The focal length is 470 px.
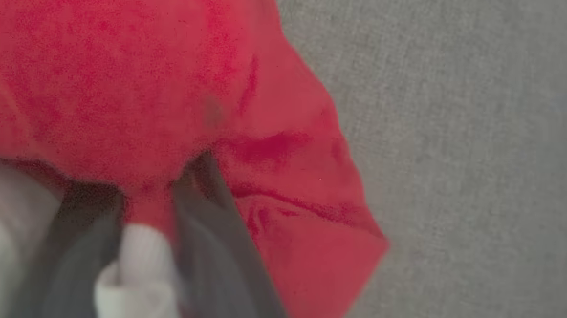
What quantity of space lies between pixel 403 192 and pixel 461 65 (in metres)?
0.053

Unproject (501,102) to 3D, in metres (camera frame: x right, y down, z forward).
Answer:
(0.075, -0.021, 0.184)

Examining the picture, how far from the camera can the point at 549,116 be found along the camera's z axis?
193 millimetres

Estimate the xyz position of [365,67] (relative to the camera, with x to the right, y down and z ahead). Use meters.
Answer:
(0.027, -0.031, 0.162)

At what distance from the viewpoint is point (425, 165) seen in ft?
0.549

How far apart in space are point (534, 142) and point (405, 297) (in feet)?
0.250

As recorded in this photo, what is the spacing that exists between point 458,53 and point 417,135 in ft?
0.119

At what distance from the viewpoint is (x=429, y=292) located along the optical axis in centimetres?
16.2

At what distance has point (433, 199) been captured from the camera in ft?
0.548

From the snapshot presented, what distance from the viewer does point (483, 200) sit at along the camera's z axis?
176 millimetres

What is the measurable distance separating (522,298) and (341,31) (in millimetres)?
105

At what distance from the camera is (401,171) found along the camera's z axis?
163 millimetres

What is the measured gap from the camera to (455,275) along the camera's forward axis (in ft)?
0.548

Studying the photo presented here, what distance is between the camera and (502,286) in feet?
0.572

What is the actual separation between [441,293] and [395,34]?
8.5 centimetres

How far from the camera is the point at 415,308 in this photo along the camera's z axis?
159 mm

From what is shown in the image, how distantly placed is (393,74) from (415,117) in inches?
0.64

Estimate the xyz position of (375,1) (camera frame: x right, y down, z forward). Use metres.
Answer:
(0.031, -0.055, 0.168)
